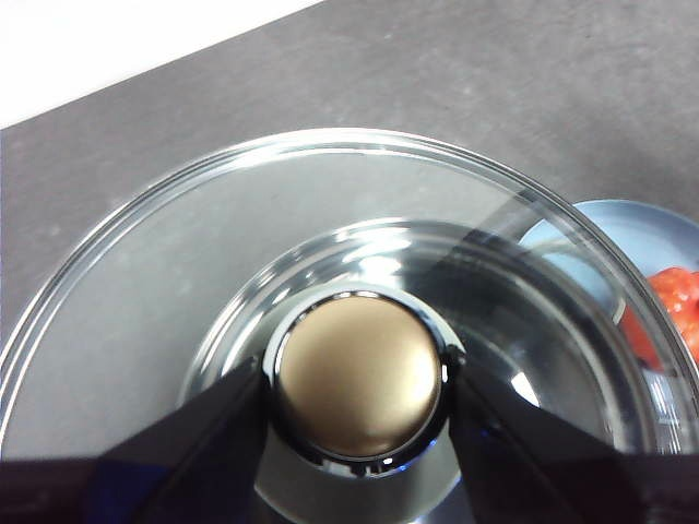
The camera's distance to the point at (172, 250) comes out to 7 inches.
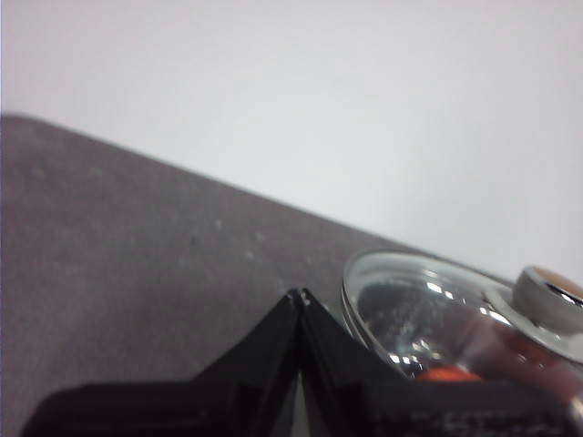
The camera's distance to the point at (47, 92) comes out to 27 inches.
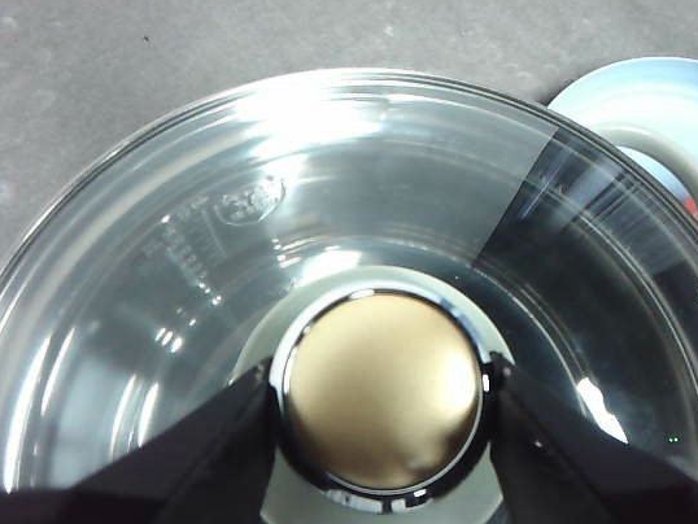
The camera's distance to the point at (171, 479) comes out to 3 inches.
